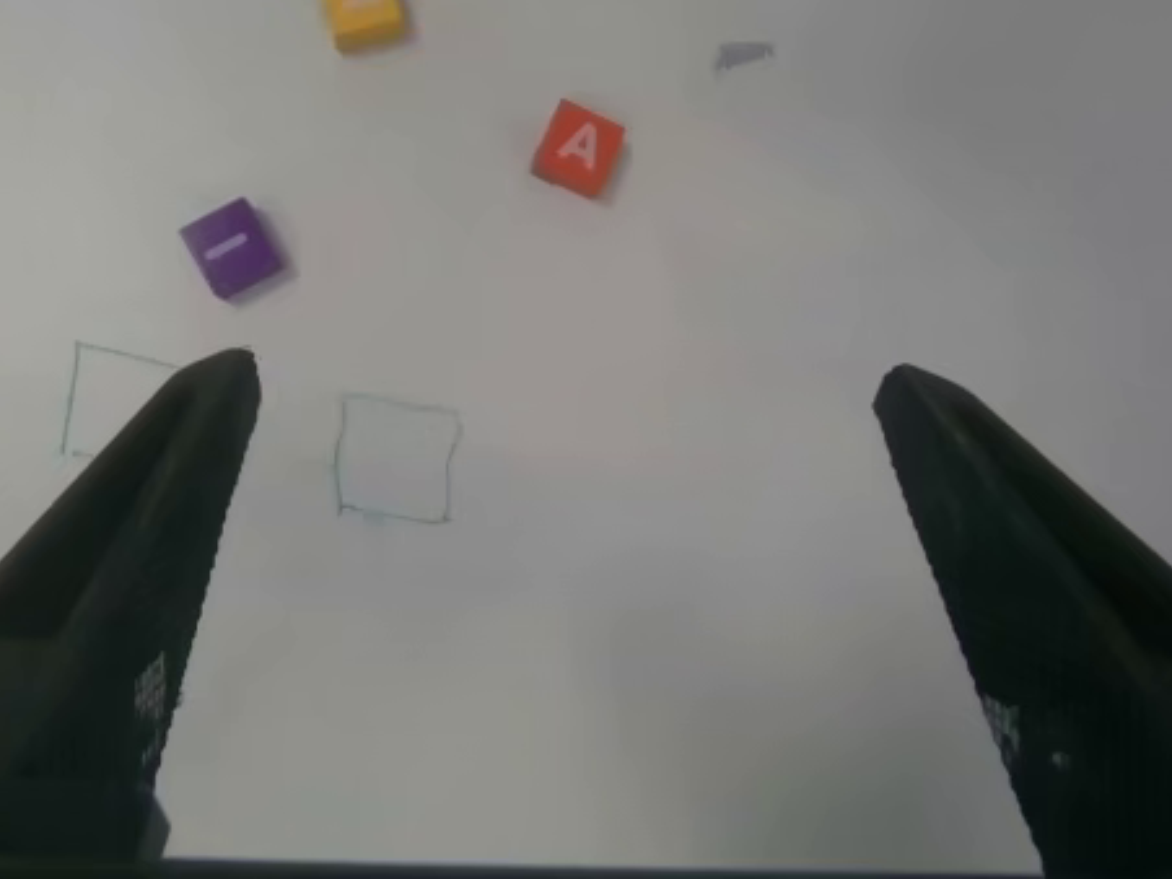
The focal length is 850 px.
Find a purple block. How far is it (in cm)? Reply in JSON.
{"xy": [229, 242], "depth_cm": 33.6}
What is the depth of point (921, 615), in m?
0.372
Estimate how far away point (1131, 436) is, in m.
0.383
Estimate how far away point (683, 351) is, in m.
0.367
